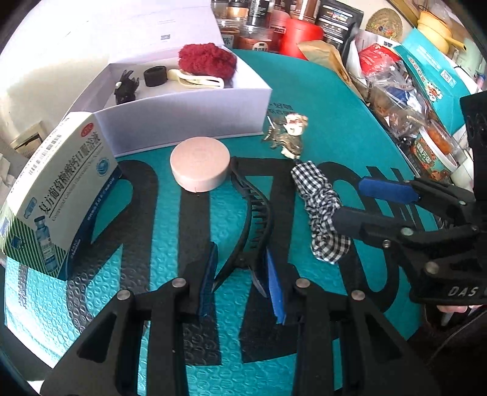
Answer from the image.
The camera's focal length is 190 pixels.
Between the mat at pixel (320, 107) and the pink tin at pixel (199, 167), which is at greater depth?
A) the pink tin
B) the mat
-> B
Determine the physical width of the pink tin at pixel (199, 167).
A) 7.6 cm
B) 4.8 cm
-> B
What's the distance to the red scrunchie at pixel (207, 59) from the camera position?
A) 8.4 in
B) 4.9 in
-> A
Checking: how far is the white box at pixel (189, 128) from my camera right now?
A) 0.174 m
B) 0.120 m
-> A
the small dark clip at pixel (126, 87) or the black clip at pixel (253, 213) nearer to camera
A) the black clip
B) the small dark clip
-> A
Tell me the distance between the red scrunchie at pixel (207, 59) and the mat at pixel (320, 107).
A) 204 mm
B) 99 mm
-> A
